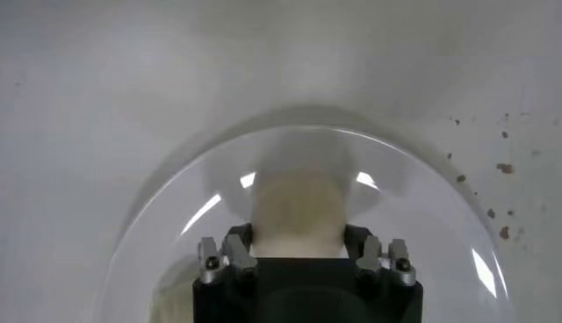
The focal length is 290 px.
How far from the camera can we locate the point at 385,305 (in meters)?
0.134

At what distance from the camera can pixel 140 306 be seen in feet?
0.738

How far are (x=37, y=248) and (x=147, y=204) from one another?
0.365ft

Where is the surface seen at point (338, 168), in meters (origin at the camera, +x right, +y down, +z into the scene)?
(0.044, 0.005, 0.233)

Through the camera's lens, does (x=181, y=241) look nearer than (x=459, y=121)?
Yes

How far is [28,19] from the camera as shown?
0.804ft

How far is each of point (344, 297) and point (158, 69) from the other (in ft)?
0.746

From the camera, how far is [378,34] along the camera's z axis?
0.832 ft

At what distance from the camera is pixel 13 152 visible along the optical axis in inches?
9.44

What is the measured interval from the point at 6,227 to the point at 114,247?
0.090 m

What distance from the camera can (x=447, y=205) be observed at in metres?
0.227

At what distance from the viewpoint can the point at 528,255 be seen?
0.824 ft

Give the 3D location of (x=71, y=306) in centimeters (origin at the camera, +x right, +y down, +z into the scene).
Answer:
(-17.6, 11.9, 23.6)

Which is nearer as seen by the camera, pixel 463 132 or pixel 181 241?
pixel 181 241

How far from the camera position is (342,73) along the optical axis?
25.1cm

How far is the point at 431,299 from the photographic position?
0.240m

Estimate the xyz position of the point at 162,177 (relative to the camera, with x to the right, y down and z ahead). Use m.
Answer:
(-0.103, 0.013, 0.243)

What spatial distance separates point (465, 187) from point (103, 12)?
1.154 ft

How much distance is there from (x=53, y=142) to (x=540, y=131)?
425 millimetres

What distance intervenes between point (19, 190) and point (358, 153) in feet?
0.925
